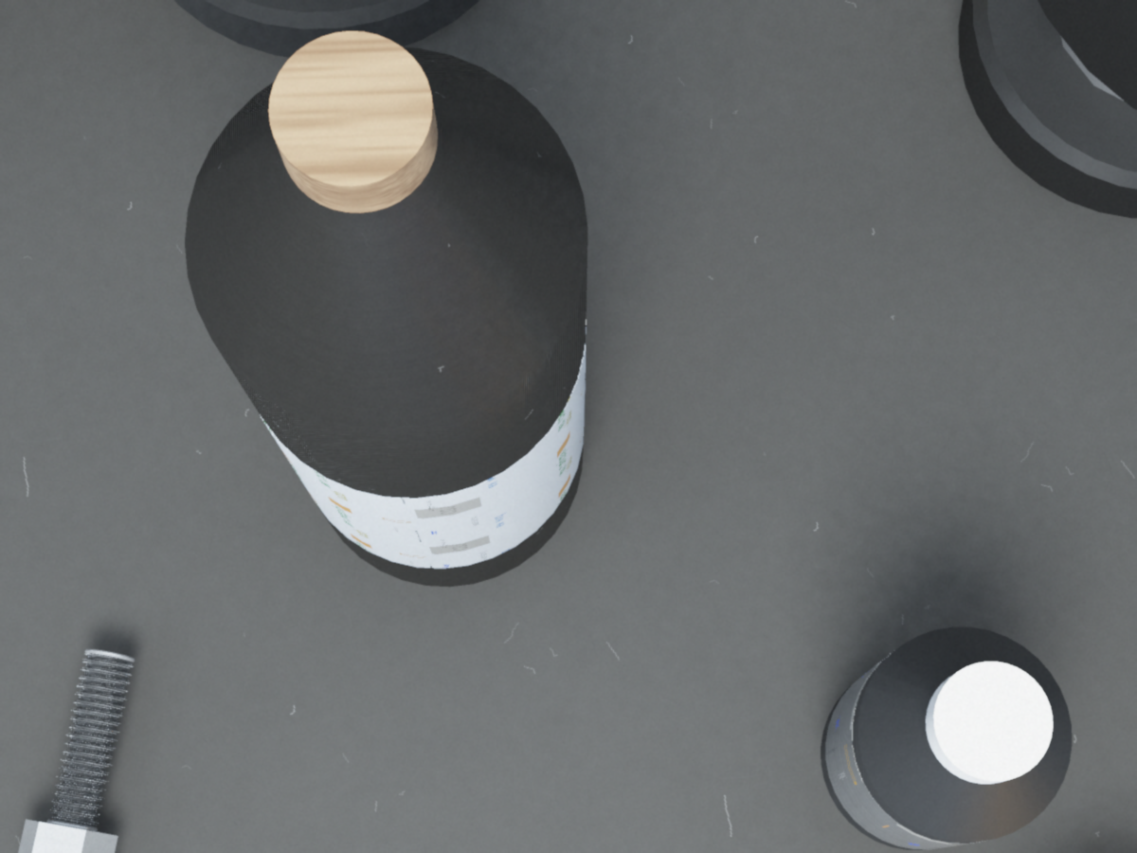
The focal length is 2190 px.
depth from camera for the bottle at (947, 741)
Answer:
55.3 cm
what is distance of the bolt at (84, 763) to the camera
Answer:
66.7 cm
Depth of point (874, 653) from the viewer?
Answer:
69.1 cm
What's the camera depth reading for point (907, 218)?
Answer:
72.2 cm
